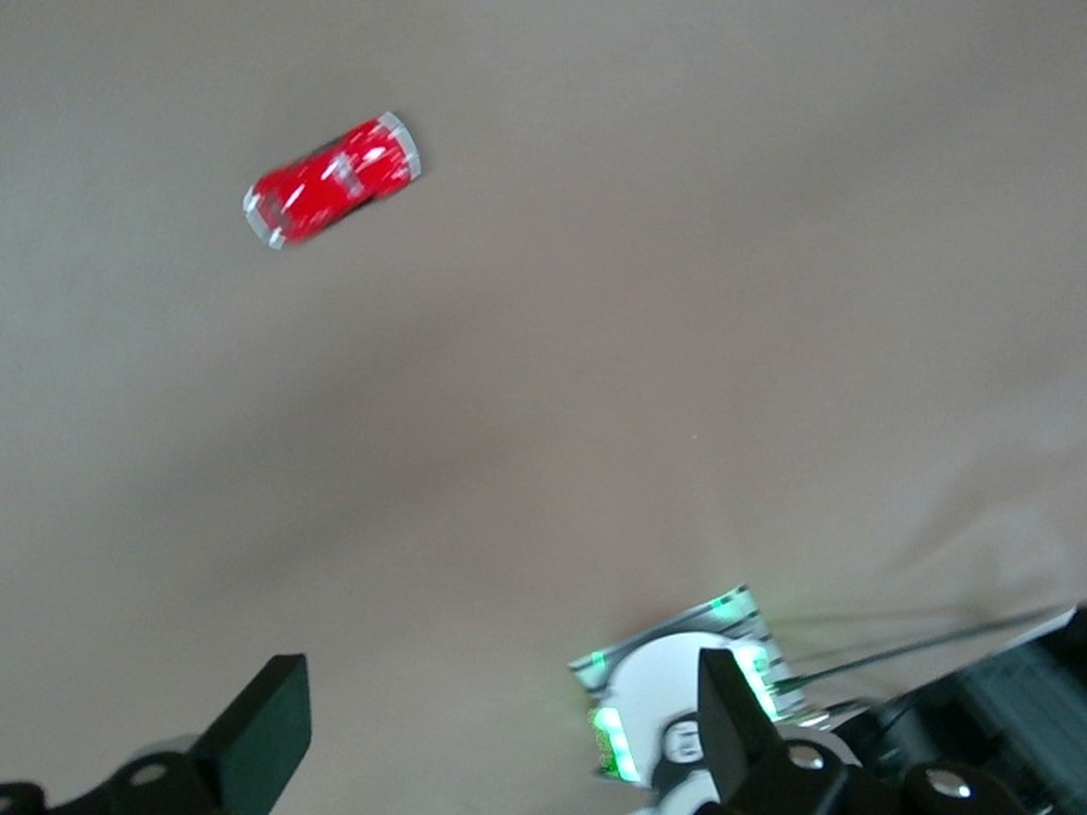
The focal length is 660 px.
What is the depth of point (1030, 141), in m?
0.492
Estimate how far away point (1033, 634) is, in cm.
72.7
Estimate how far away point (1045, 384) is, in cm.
58.7
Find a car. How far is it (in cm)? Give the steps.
Position in the image: (371, 162)
Opposite edges: (250, 225), (412, 139)
Size in pixels = √((412 - 250)² + (225 - 139)²) = 183 px
Real size ≈ 12.8 cm
Distance from the camera = focal length · real size / size in pixels = 660 · 12.8 / 183 = 46.2 cm
